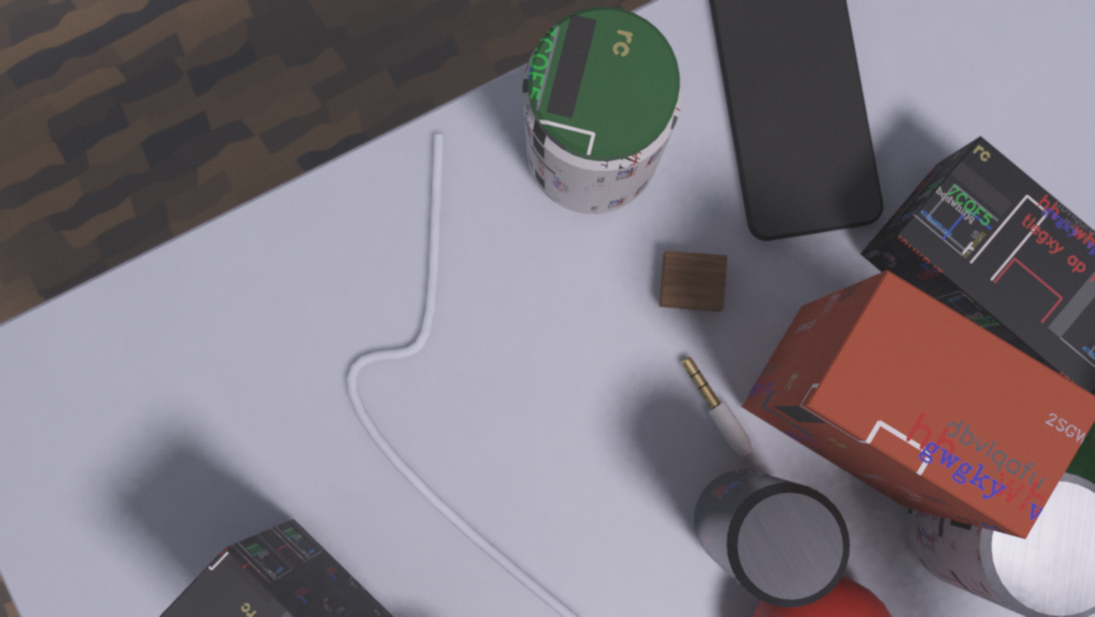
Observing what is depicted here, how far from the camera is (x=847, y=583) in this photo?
0.627m

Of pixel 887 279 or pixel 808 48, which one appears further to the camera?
pixel 808 48

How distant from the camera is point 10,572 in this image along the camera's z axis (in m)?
0.675

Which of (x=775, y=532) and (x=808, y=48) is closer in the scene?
(x=775, y=532)

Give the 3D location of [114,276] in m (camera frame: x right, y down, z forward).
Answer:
(-0.234, -0.018, 0.688)

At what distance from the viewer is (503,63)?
1.537 m

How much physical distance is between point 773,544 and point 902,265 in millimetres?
183

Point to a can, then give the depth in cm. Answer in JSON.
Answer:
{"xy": [773, 536], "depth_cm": 54.4}

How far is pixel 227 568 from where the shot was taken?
53.2 cm

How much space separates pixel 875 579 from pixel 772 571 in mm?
156

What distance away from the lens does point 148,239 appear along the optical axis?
4.986 feet

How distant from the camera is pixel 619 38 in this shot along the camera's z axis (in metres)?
0.545

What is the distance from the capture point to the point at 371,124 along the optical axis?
60.27 inches

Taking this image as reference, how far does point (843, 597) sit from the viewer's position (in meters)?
0.616

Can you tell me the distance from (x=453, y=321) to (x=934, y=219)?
25.3 cm

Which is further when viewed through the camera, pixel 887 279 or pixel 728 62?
pixel 728 62

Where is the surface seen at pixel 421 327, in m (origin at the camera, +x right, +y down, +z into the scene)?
(-0.067, 0.010, 0.680)

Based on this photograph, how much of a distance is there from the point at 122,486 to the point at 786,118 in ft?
1.335
